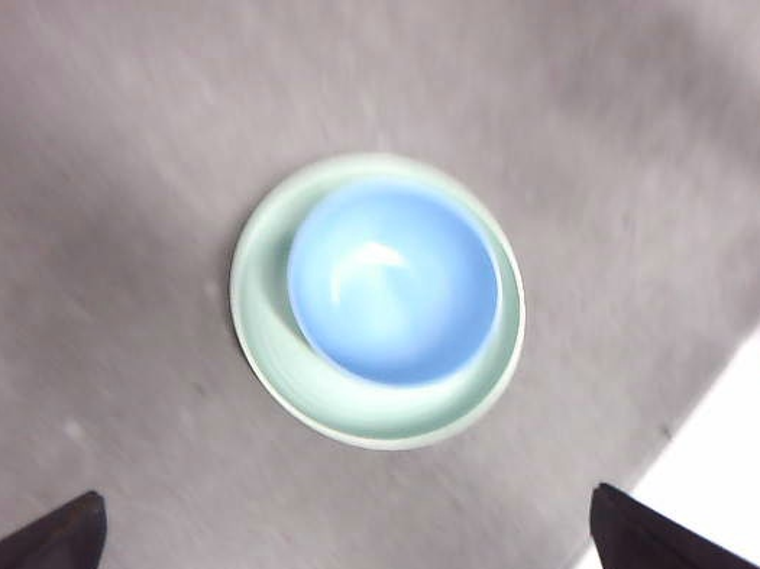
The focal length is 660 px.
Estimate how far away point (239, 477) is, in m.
0.422
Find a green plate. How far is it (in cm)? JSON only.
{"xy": [364, 413], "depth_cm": 43.8}
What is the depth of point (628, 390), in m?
0.480
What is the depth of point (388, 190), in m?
0.436
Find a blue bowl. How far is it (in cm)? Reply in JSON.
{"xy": [393, 268], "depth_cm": 47.3}
